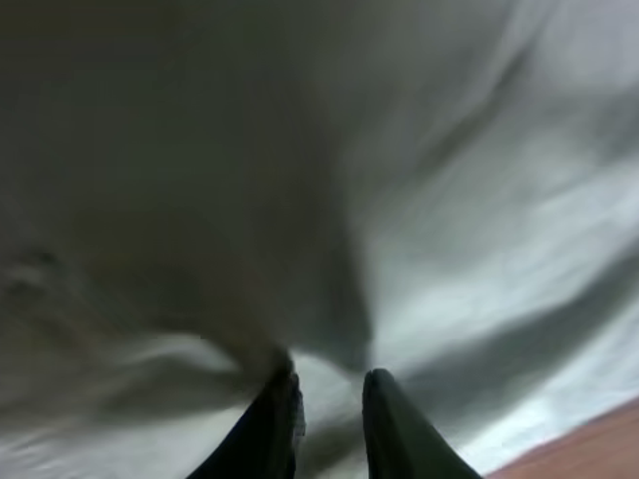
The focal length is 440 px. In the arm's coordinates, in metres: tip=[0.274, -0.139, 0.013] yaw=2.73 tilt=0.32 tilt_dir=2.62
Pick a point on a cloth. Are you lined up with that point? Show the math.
Cloth: at (464, 197)
Where the gripper would land: (301, 328)
Error right in the picture ≈ 0.041 m
Error up in the picture ≈ 0.033 m
Picture right, in the arm's axes = (cos(yaw), sin(yaw)) = (cos(2.73), sin(2.73)) = (-0.916, 0.400)
Picture up, in the arm's axes = (-sin(yaw), cos(yaw)) = (-0.400, -0.916)
Move = error right · picture right + error up · picture up = 0.041 · (-0.916, 0.400) + 0.033 · (-0.400, -0.916) = (-0.051, -0.014) m
New position = tip + move = (0.274, -0.139) + (-0.051, -0.014) = (0.223, -0.153) m
Distance to move = √((-0.051)² + (-0.014)²) = 0.053 m
Lined up (within 0.02 m)? 0.053 ≥ 0.02, so no
